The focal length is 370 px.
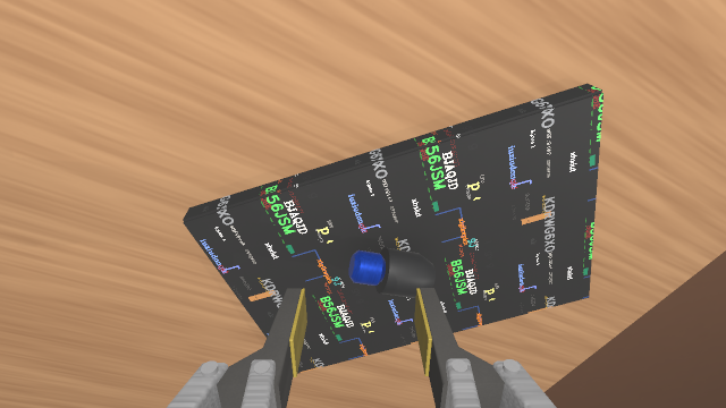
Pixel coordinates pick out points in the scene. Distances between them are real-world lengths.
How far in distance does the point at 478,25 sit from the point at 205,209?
0.129 meters

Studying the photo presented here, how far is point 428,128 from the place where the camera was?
0.494ft

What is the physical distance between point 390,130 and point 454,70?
0.033 m

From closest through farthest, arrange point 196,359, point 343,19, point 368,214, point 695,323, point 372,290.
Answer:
point 343,19, point 368,214, point 372,290, point 196,359, point 695,323

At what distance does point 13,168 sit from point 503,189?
0.199 metres

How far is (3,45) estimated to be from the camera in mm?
122

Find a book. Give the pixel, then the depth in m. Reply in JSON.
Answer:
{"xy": [432, 202], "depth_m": 0.158}

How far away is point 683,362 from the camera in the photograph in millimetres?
1801

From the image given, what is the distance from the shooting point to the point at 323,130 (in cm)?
14.7

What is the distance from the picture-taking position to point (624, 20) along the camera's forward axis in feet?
0.440

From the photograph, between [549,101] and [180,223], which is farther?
[180,223]

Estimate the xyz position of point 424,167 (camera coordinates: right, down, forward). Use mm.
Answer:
(25, -15, 149)

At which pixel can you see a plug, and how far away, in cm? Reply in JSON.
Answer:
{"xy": [393, 271], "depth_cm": 15.4}

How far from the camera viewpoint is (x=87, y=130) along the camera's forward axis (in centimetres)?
13.9

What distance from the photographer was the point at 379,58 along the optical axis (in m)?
0.134

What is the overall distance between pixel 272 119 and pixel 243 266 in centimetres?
7.0

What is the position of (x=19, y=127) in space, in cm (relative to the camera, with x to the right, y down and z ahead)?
(-12.8, -2.9, 13.7)

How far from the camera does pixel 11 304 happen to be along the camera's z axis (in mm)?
183
